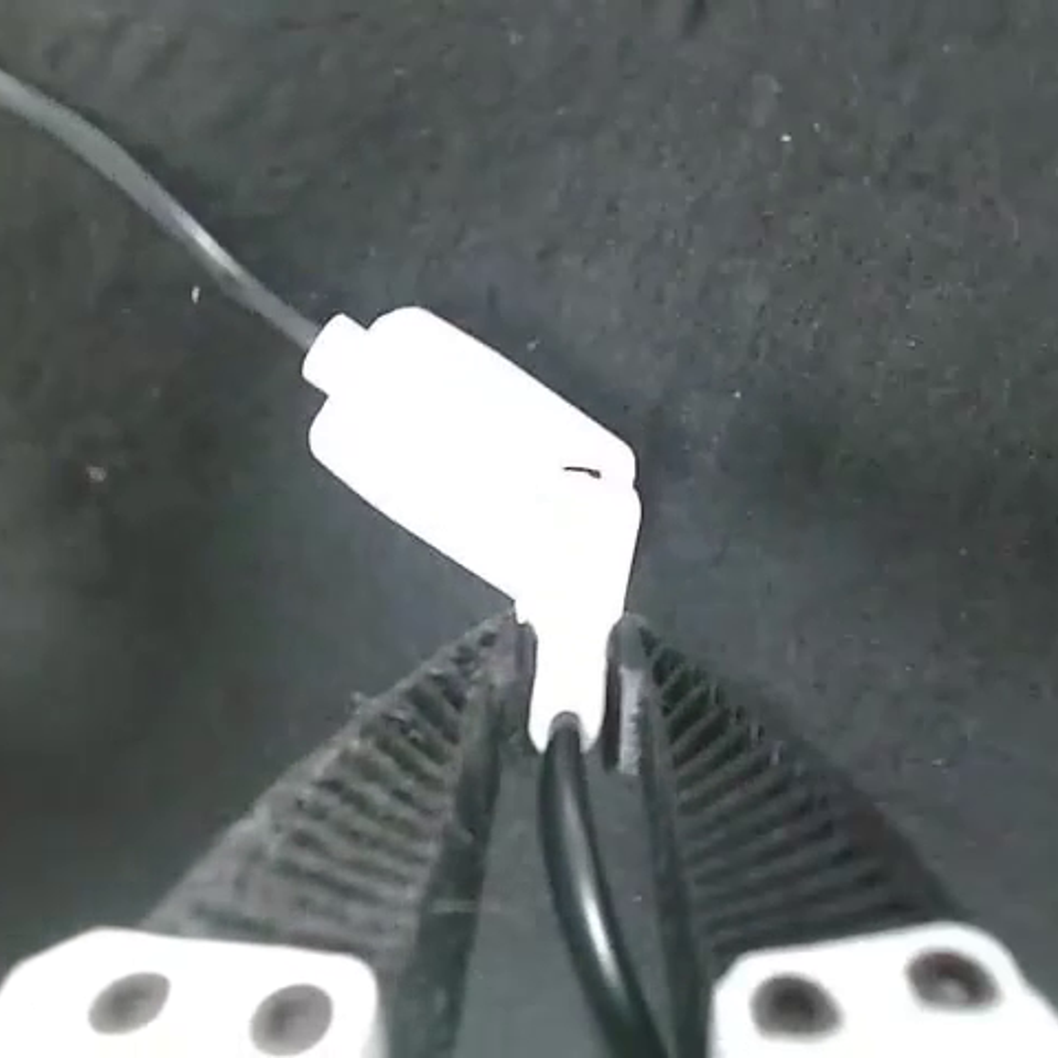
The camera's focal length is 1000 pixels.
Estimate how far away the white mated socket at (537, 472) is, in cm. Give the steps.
Actual span ≈ 3.6 cm
Edges: (436, 550), (599, 426)
Span in pixels = √((599 − 436)² + (550 − 426)²) = 205 px
Distance from the camera = focal length × actual span / span in pixels = 1000 × 3.6 / 205 = 17.6 cm
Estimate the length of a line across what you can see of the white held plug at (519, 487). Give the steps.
Actual span ≈ 3.5 cm
Edges: (440, 548), (601, 426)
Span in pixels = √((601 − 440)² + (548 − 426)²) = 202 px
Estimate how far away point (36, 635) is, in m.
0.195
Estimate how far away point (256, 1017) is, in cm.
7.3
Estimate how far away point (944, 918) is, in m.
0.083
